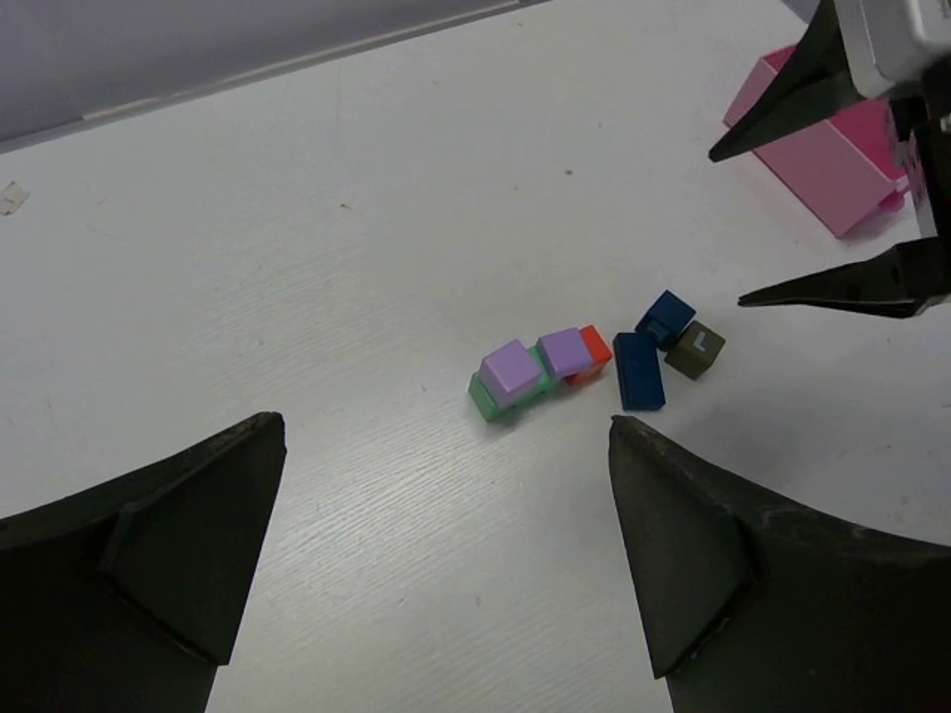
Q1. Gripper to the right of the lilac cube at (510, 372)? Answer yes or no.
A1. no

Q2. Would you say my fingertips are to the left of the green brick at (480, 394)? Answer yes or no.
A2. yes

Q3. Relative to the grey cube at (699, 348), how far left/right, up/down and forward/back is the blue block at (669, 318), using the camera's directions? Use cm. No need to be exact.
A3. left by 2, up by 2, forward by 1

